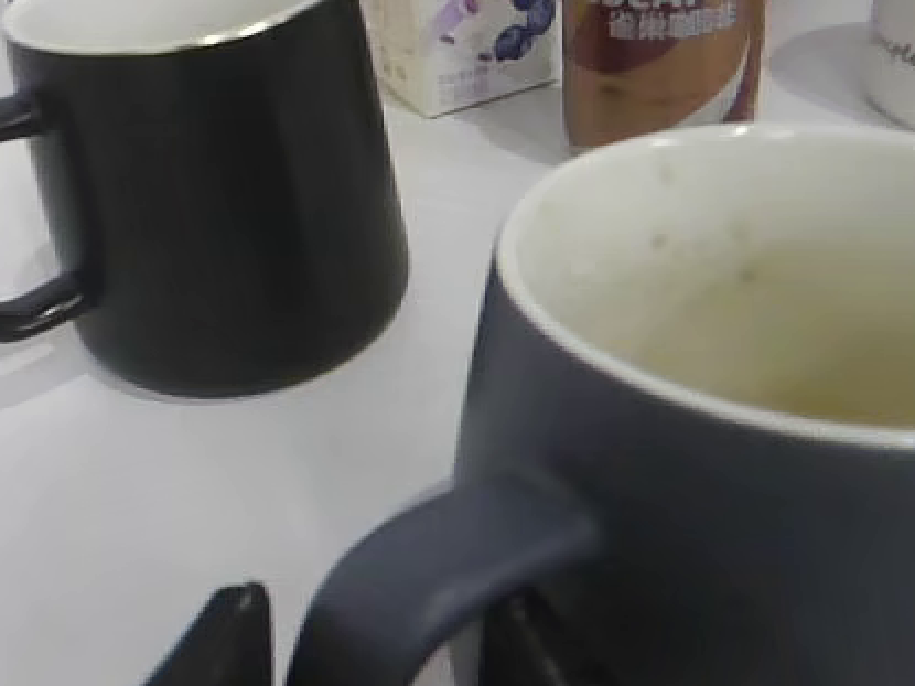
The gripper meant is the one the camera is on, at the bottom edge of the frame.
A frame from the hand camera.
1. How far laterally do the gripper fingers have to travel to be aligned with the gray cup (centimeters)? Tell me briefly.
Maybe 3.5 cm right.
2. What vertical jog, in the tool frame, puts the fingertips in line with the gray cup (centimeters)? Tell me briefly.
Around 3.2 cm up, I think.
3. What's the range from the camera to the gray cup (centimeters)? Tell me briefly.
Depth: 10.1 cm.
